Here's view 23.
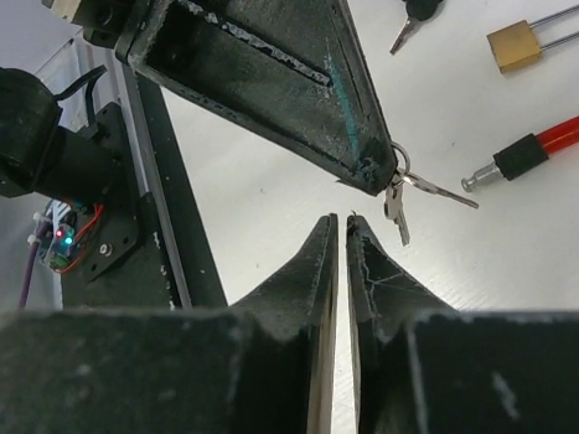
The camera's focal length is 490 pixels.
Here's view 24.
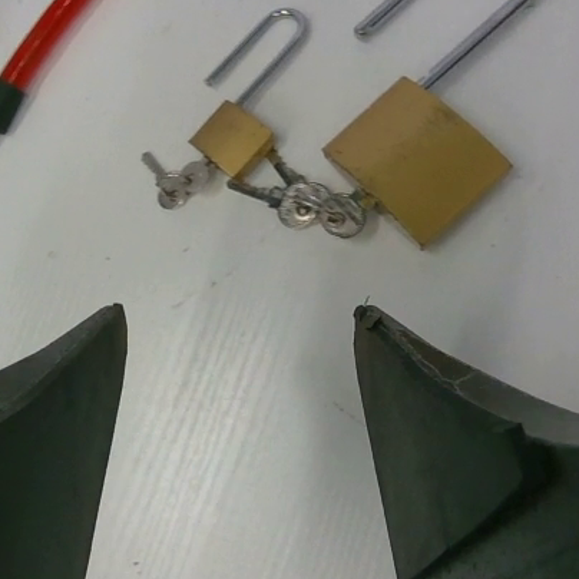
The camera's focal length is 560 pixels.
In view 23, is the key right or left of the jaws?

right

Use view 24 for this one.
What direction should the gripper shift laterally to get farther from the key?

right

